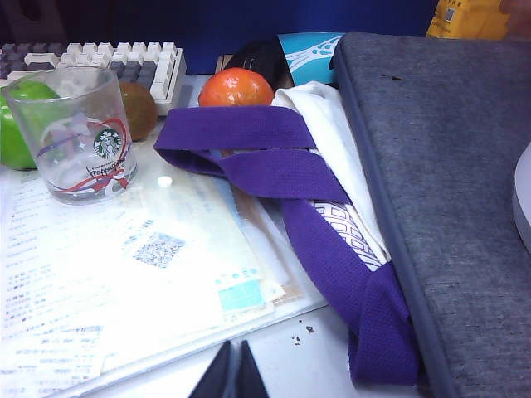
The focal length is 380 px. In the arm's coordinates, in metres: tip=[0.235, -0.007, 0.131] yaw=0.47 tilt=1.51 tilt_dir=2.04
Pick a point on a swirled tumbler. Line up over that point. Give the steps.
Swirled tumbler: at (78, 132)
Going straight down, the gripper lands: below the image
Offset right in the image ≈ -0.133 m
Offset up in the image ≈ 0.191 m
Image right, in the arm's axes = (cos(yaw), sin(yaw)) = (cos(0.47), sin(0.47)) = (0.892, 0.453)
Image up, in the arm's axes = (-sin(yaw), cos(yaw)) = (-0.453, 0.892)
Move = offset right × image right + offset up × image up = -0.133 × (0.892, 0.453) + 0.191 × (-0.453, 0.892) = (-0.205, 0.110) m
Goal = tip + move = (0.235, -0.007) + (-0.205, 0.110) = (0.030, 0.103) m
Length of the move = √((-0.205)² + 0.110²) = 0.233 m
Already lined up (within 0.02 m)? 0.233 ≥ 0.02, so no
